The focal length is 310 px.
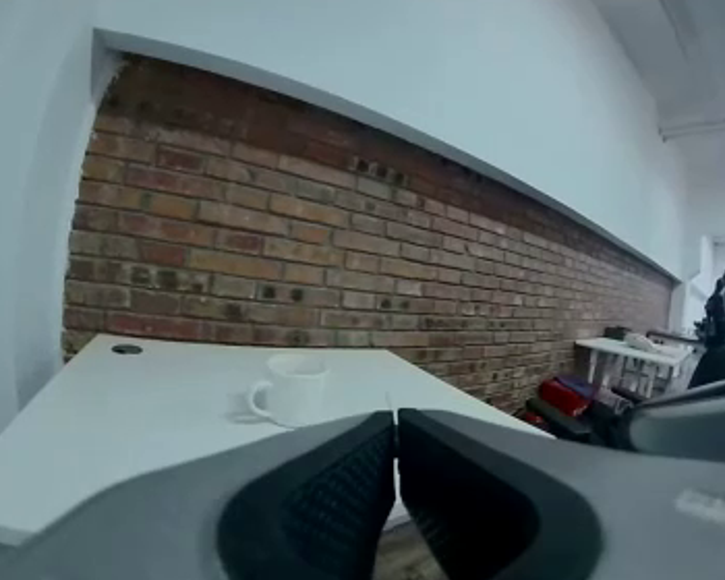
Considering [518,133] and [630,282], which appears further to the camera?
[630,282]

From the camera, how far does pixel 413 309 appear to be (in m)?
1.06

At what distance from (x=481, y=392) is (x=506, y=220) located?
29.78 inches

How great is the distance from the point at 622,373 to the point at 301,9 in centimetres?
254.9

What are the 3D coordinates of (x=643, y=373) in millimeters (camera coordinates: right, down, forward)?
(1700, 548, 1485)

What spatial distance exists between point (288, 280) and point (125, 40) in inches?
28.57

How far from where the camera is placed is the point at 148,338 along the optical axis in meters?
0.71

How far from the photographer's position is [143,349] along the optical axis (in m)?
0.64

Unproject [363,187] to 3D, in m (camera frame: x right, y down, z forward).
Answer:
(0.002, -0.315, 0.928)

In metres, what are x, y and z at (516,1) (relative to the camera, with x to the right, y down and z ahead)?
(0.679, -1.289, 0.972)

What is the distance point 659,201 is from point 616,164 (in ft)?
4.03

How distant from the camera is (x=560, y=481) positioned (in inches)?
2.13

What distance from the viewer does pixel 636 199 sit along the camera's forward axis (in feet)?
5.65

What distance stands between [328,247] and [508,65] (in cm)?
101.1

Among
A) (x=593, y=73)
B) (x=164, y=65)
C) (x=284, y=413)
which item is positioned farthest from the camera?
(x=593, y=73)

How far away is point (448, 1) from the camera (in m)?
0.81

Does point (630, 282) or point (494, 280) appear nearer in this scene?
point (494, 280)

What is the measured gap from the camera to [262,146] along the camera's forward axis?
2.555ft

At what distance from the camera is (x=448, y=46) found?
83.6 centimetres

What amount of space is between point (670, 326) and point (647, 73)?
3.04m

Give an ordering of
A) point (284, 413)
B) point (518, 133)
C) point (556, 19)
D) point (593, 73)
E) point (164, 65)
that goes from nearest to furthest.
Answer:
point (284, 413) < point (164, 65) < point (518, 133) < point (556, 19) < point (593, 73)

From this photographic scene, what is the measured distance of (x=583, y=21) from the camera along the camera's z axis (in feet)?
4.16
